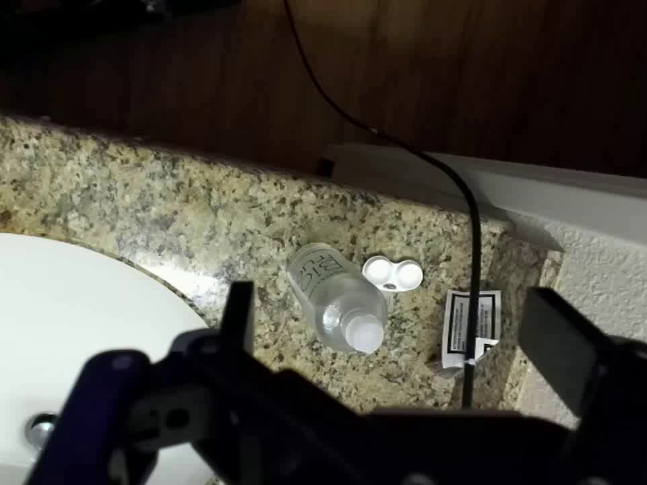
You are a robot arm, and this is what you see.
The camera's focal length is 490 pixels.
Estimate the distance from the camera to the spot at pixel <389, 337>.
1.7 ft
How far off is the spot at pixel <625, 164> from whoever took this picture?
5.0 ft
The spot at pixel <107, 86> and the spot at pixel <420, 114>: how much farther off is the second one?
0.7 ft
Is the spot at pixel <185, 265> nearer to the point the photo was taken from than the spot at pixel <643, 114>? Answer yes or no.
yes
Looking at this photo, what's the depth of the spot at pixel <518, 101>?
4.6 ft
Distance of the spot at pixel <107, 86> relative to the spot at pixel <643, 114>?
4.9 ft
